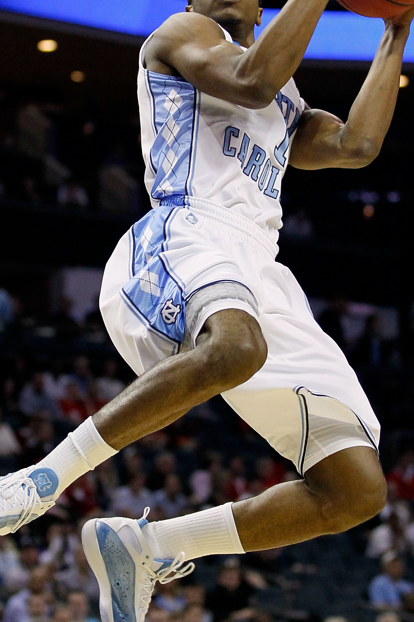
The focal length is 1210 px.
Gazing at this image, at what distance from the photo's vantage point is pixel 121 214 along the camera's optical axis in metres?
19.4

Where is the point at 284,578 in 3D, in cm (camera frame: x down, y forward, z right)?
(268, 1216, 78)

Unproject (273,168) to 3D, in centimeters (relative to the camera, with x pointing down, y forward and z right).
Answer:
(-51, 432, 24)

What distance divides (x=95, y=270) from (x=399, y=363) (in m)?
5.47

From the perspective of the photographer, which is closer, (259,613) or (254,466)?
(259,613)

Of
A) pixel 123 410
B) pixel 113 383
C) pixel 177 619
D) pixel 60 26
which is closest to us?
pixel 123 410

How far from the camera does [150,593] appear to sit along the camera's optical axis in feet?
14.1

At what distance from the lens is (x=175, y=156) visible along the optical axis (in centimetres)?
422

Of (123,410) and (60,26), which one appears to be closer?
(123,410)

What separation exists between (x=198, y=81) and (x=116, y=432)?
1.20 meters

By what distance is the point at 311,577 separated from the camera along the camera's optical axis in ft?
40.2

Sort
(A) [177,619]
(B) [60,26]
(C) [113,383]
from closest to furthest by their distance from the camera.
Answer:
(A) [177,619] < (C) [113,383] < (B) [60,26]

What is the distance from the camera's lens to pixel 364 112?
4.48 metres

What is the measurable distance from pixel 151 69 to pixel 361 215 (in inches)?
742

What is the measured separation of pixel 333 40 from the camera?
63.7ft

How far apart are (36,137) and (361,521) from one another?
15.8 m

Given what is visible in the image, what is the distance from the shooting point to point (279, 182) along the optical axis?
14.4 feet

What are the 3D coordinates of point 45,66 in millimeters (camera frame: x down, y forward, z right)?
(-4518, 22378, -2995)

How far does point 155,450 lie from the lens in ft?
46.0

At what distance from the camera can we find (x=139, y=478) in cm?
1213

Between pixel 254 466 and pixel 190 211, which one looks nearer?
pixel 190 211

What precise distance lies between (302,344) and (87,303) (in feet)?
57.3

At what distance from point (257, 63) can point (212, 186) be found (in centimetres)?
50
